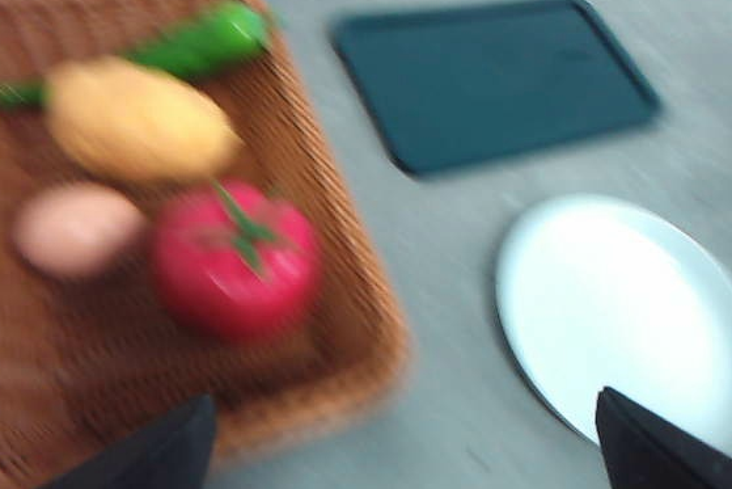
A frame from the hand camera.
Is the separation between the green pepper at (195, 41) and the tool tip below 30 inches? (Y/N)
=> Y
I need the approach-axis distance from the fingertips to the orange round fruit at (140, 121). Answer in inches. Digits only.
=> 8.7
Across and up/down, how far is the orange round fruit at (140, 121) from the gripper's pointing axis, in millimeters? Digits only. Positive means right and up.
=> [-144, 31]
